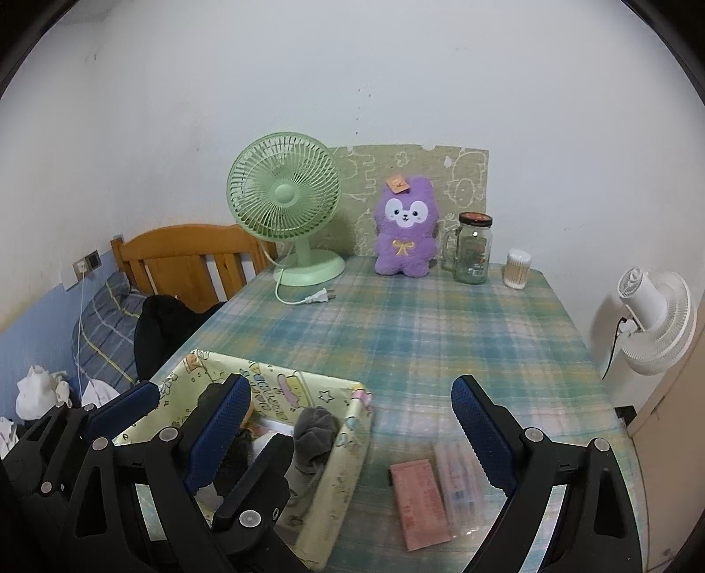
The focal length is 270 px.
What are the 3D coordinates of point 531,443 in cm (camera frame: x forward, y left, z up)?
(6.1, -5.6, -4.3)

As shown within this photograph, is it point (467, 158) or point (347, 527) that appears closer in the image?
point (347, 527)

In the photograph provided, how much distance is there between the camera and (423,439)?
26.4 centimetres

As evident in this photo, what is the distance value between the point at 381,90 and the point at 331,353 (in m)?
0.569

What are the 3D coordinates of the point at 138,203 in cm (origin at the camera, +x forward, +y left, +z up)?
(80.4, 86.6, 41.0)

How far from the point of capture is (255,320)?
489 millimetres

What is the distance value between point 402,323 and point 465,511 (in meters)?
0.312

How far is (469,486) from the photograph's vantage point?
204 millimetres

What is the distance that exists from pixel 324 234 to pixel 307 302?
0.258 meters

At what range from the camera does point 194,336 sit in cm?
45.9

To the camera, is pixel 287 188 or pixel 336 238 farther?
pixel 336 238

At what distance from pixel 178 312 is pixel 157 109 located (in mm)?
742

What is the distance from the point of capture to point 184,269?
87.4 centimetres

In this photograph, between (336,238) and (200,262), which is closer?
(336,238)

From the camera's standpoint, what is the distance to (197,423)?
0.072 m

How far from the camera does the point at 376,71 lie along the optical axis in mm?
446

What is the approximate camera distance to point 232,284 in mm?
849

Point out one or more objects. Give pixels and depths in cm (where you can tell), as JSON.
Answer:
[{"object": "purple plush toy", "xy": [406, 229], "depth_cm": 54.2}, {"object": "glass jar", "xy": [474, 251]}, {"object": "box", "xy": [265, 388], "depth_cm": 25.2}, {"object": "table", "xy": [441, 335], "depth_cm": 41.2}, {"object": "green fan", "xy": [287, 207], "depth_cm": 46.0}]
